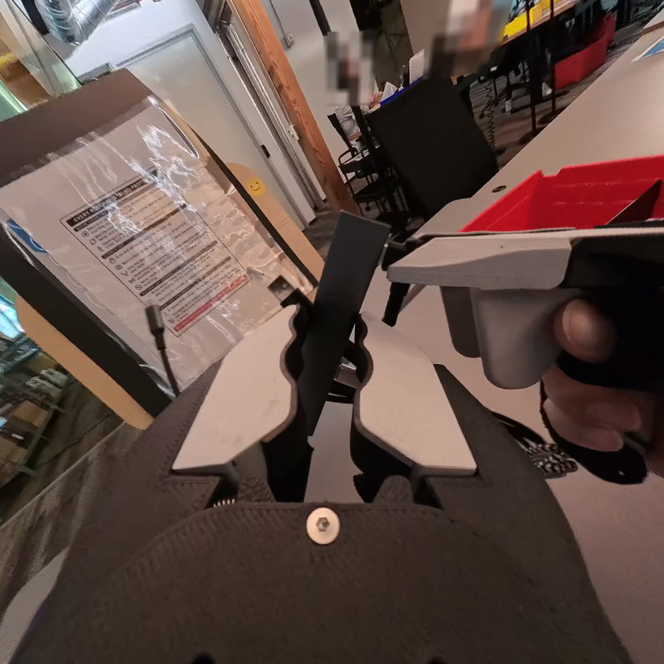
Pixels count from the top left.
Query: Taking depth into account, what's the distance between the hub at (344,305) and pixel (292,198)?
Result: 4.37 meters.
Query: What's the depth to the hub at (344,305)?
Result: 0.12 meters.
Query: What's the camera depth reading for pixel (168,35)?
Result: 2.89 meters.
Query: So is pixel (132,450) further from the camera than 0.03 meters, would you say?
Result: Yep.
